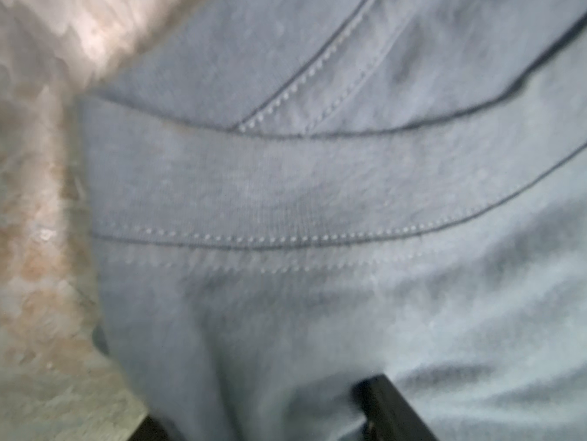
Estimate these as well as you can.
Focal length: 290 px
Tell me how far it is between the surface at (205,239) and the surface at (138,231).
1.8 cm
Range to the surface at (81,63)?
7.0 cm
If you measured straight from the surface at (211,227) to the surface at (526,421) with a ruler, what would you get?
13.5 cm
From the camera's point of view, is the surface at (138,231) more than 4 cm away? Reply YES or NO.
YES
What's the distance to the surface at (55,201) from the camera position?
7.6 cm
